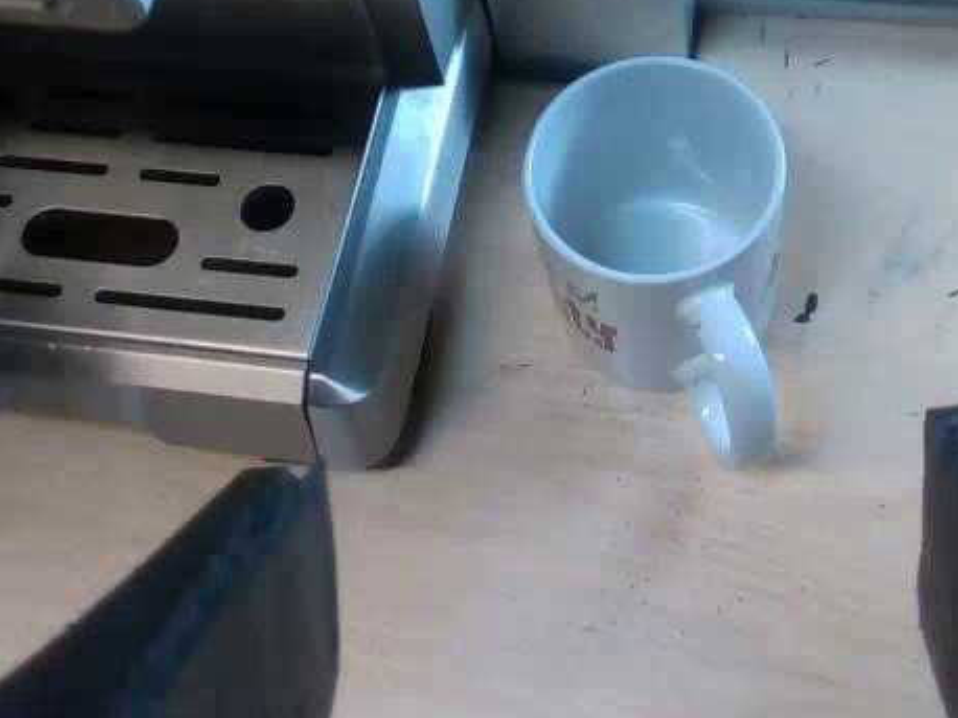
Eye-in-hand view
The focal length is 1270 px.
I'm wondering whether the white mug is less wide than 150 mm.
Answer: yes
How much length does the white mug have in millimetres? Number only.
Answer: 116
